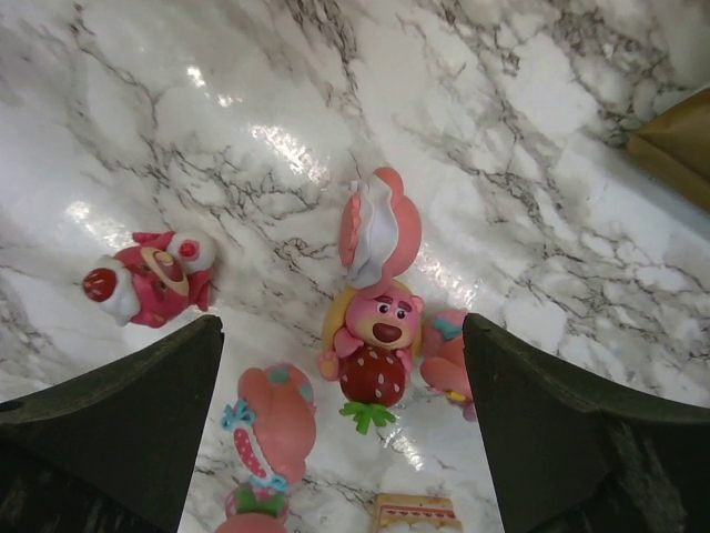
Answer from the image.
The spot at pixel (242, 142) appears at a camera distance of 22.5 centimeters.
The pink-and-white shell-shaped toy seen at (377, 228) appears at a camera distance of 18.0 centimeters.
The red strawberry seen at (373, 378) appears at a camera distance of 19.6 centimeters.
